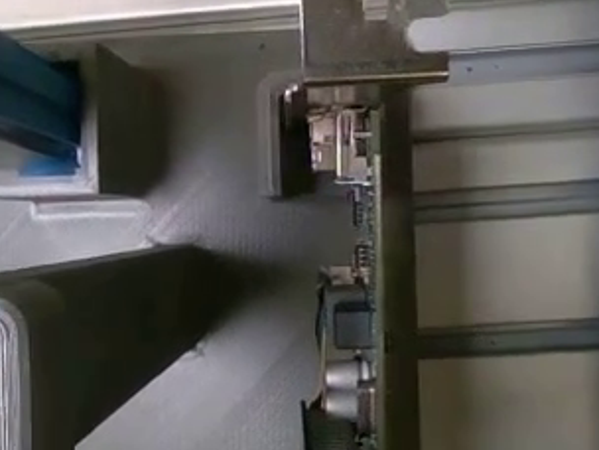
[request] quick q: the spot at (280, 271) under 6.6 in from the cam? Yes or no?
[reply] No.
[request] Can you measure the spot at (546, 168) to the grey holder tray at (184, 379)? A rough figure will do.
[reply] About 5 in.
[request] Work out how far the grey holder tray at (184, 379) is from the camera's viewpoint. A rough figure will do.
[reply] Looks like 9 in.
[request] Checking: how far is the spot at (493, 218) from the spot at (420, 178)? A rough figure will do.
[reply] approx 1 in
[request] Estimate how far from the lens the spot at (420, 178) is. A rough figure will do.
[reply] That's 9 in.
